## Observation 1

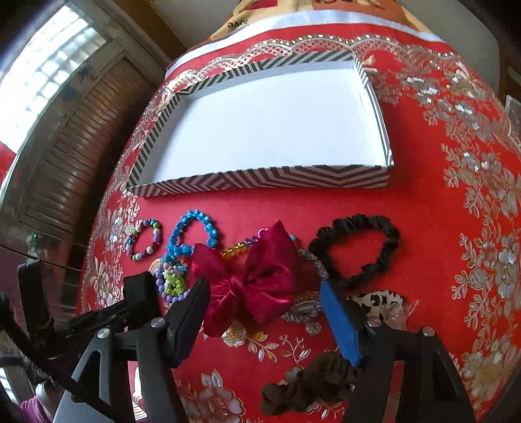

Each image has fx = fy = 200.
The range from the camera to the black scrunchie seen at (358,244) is 150 millimeters.
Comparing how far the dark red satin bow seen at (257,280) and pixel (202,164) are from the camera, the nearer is the dark red satin bow seen at (257,280).
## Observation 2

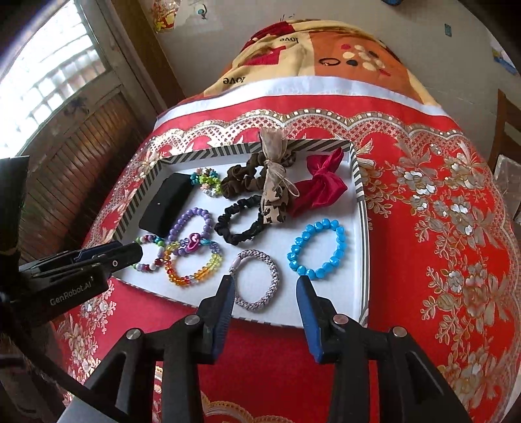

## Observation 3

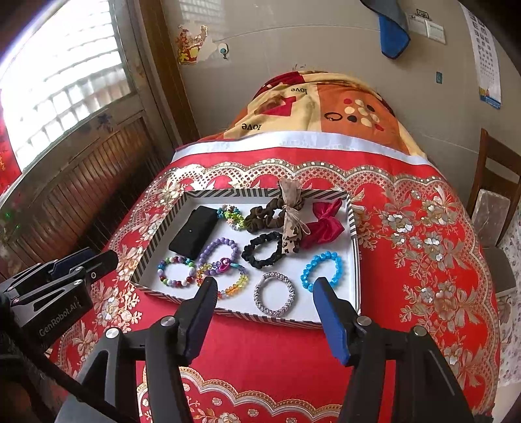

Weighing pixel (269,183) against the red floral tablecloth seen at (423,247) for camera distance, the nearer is the red floral tablecloth seen at (423,247).
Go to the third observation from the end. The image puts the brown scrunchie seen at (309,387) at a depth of 103 millimeters.
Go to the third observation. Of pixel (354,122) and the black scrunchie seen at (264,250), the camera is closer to the black scrunchie seen at (264,250).
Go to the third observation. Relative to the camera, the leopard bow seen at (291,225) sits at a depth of 292 millimeters.
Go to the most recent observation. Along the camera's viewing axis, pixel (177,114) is 696 millimeters out.
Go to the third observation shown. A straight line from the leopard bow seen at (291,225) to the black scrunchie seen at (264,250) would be 59 millimeters long.
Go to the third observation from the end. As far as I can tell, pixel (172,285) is 196 millimeters from the camera.
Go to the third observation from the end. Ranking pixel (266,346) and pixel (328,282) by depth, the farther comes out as pixel (266,346).
